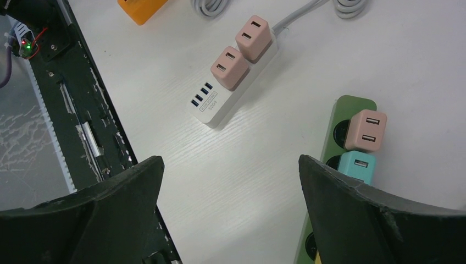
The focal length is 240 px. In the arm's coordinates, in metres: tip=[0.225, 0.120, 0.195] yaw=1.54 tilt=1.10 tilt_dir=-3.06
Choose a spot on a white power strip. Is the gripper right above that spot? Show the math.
White power strip: at (211, 110)
Where the gripper would land: (261, 170)
Offset right in the picture ≈ -0.065 m
Offset up in the picture ≈ 0.083 m
Picture right, in the arm's axes = (cos(yaw), sin(yaw)) = (cos(1.54), sin(1.54)) = (0.031, 1.000)
Picture up, in the arm's axes = (-sin(yaw), cos(yaw)) = (-1.000, 0.031)
Move = offset right * picture right + offset up * picture up = -0.065 * (0.031, 1.000) + 0.083 * (-1.000, 0.031) = (-0.085, -0.062) m
New position = tip + move = (0.225, 0.120) + (-0.085, -0.062) = (0.140, 0.058) m
Distance to move = sqrt((-0.085)^2 + (-0.062)^2) = 0.105 m
Lined up (within 0.02 m)? 0.105 >= 0.02, so no
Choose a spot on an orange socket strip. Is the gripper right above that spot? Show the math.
Orange socket strip: at (138, 10)
Where the gripper would land: (261, 170)
Offset right in the picture ≈ -0.198 m
Offset up in the picture ≈ 0.271 m
Picture right, in the arm's axes = (cos(yaw), sin(yaw)) = (cos(1.54), sin(1.54)) = (0.031, 1.000)
Picture up, in the arm's axes = (-sin(yaw), cos(yaw)) = (-1.000, 0.031)
Move = offset right * picture right + offset up * picture up = -0.198 * (0.031, 1.000) + 0.271 * (-1.000, 0.031) = (-0.277, -0.190) m
New position = tip + move = (0.225, 0.120) + (-0.277, -0.190) = (-0.052, -0.070) m
Distance to move = sqrt((-0.277)^2 + (-0.190)^2) = 0.336 m
Lined up (within 0.02 m)? 0.336 >= 0.02, so no
